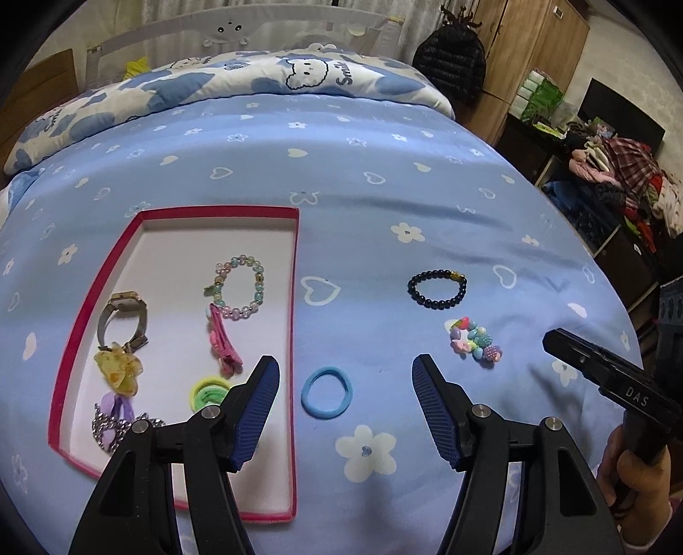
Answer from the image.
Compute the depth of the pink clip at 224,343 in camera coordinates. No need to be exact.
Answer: approx. 0.18m
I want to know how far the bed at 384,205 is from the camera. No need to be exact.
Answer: approx. 0.36m
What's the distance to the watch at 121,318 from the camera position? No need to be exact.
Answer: approx. 0.18m
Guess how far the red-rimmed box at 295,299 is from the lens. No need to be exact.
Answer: approx. 0.24m
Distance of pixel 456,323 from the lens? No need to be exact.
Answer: approx. 0.24m
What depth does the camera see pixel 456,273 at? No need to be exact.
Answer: approx. 0.29m
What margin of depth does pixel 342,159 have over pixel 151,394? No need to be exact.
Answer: approx. 0.27m
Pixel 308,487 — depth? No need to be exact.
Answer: approx. 0.14m
